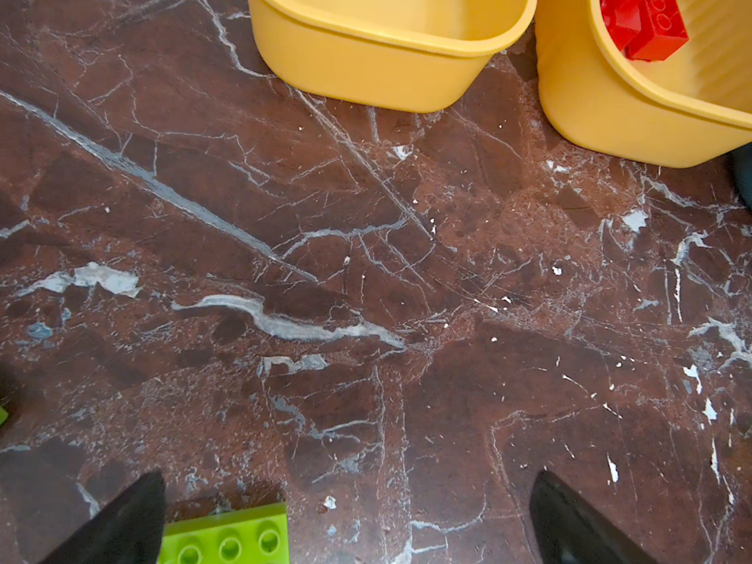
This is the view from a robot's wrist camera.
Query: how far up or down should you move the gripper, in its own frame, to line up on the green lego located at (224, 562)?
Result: 0.077m down.
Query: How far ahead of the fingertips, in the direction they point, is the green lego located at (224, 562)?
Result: 0.028m.
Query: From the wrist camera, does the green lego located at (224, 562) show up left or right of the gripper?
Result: Left.
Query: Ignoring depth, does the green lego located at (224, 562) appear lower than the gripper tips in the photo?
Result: Yes.
